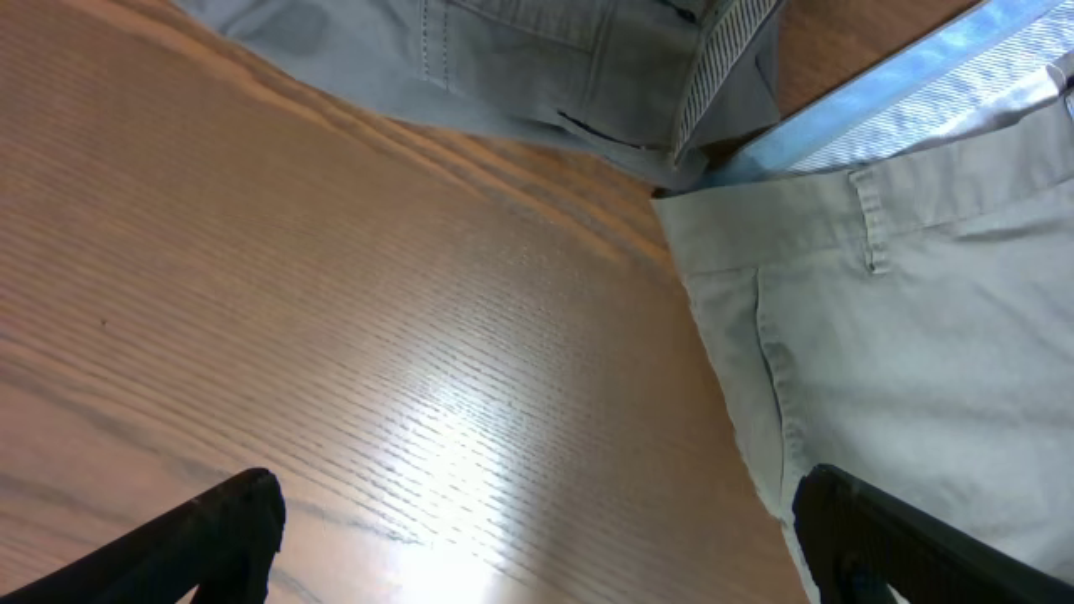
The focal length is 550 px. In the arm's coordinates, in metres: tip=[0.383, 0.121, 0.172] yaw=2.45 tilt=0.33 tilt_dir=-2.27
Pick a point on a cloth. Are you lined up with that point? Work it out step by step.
Cloth: pixel (878, 275)
Where the gripper would land: (538, 324)
Error right in the picture ≈ 0.171 m
Error up in the picture ≈ 0.027 m
Picture right, in the arm's axes = (cos(yaw), sin(yaw)) = (cos(2.45), sin(2.45)) = (-0.770, 0.638)
Picture up, in the arm's axes = (-sin(yaw), cos(yaw)) = (-0.638, -0.770)
Move = error right × picture right + error up × picture up = 0.171 × (-0.770, 0.638) + 0.027 × (-0.638, -0.770) = (-0.149, 0.088) m
Goal = tip + move = (0.383, 0.121) + (-0.149, 0.088) = (0.234, 0.209) m
Distance to move = √((-0.149)² + 0.088²) = 0.173 m
Lined up (within 0.02 m)? 0.173 ≥ 0.02, so no
